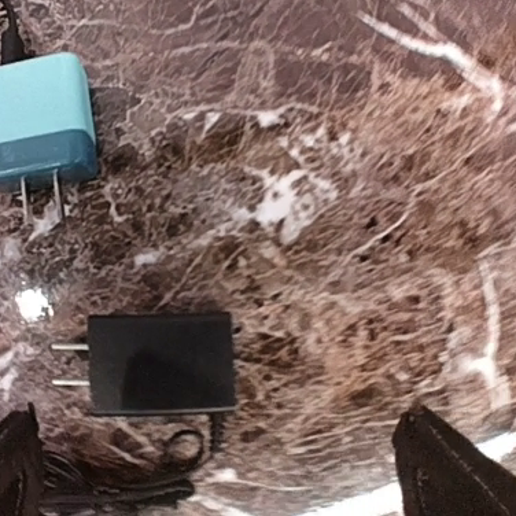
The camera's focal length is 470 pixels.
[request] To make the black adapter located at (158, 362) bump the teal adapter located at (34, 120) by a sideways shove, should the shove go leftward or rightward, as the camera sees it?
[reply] Leftward.
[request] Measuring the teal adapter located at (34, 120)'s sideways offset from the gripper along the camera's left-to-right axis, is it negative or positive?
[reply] Negative.
